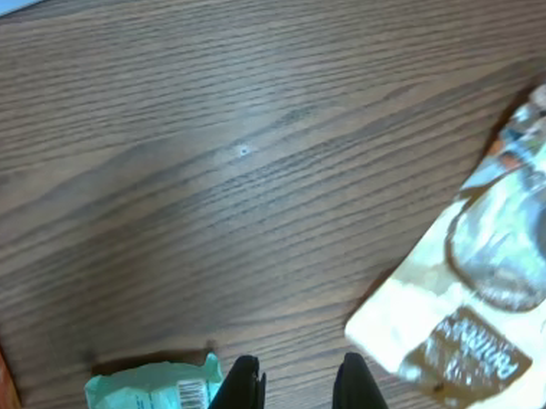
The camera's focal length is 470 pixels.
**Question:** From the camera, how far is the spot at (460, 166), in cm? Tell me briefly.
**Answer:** That's 31.9 cm.

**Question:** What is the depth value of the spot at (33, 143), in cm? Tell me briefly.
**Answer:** The spot at (33, 143) sits about 27.3 cm away.

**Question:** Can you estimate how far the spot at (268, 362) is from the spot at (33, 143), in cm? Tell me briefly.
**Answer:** roughly 19.6 cm

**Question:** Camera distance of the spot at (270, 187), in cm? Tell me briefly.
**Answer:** Looks like 29.7 cm.

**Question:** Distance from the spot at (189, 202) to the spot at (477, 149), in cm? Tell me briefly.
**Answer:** My estimate is 19.8 cm.

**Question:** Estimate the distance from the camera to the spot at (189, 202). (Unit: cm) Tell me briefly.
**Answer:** It's roughly 28.9 cm from the lens.

